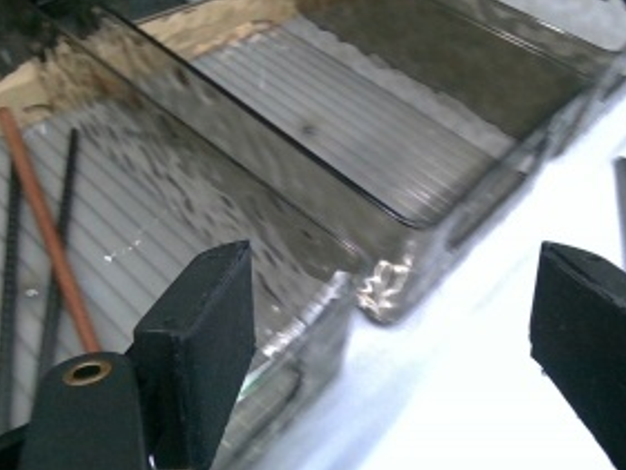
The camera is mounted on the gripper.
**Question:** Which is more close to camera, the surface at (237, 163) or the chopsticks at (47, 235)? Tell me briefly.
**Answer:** Going with the surface at (237, 163).

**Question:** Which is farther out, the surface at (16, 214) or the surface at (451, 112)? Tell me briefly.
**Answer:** The surface at (451, 112) is the farther one.

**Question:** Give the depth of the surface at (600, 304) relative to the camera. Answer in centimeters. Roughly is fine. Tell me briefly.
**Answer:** Roughly 7 cm.

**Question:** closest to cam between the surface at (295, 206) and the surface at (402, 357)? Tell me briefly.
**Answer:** I'd say the surface at (295, 206).

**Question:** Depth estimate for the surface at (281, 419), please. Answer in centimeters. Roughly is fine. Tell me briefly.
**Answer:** Around 19 cm.

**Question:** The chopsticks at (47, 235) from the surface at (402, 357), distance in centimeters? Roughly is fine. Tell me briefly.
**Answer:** My estimate is 18 cm.

